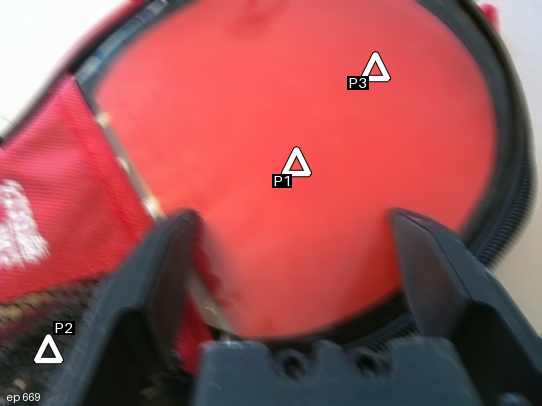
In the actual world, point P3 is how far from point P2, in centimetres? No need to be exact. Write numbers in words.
Fifteen centimetres.

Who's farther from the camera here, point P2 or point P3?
Point P3.

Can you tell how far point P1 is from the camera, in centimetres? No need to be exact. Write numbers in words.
Twelve centimetres.

